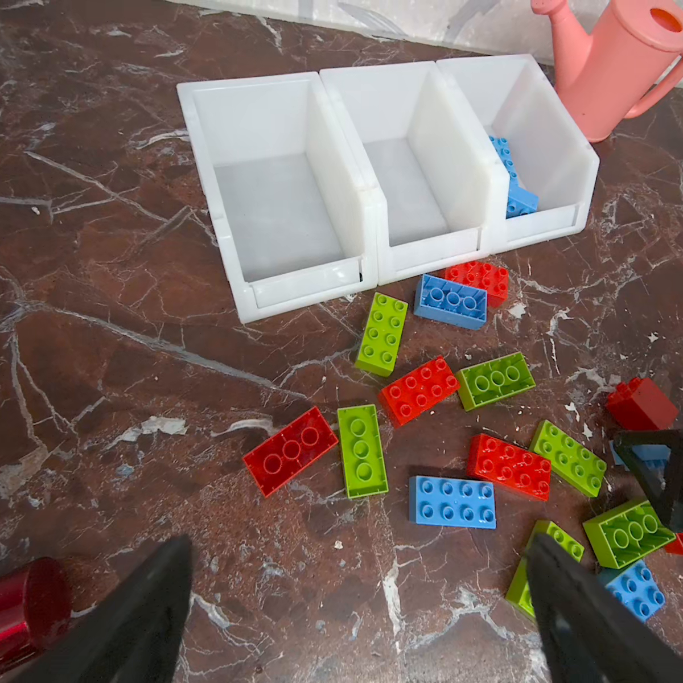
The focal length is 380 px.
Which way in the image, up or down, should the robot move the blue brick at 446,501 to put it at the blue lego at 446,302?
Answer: up
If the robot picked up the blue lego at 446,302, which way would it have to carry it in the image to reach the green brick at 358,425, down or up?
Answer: down
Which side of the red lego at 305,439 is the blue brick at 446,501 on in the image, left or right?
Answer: right
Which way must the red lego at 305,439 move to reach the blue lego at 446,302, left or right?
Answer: right
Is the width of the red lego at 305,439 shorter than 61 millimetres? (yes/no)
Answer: yes
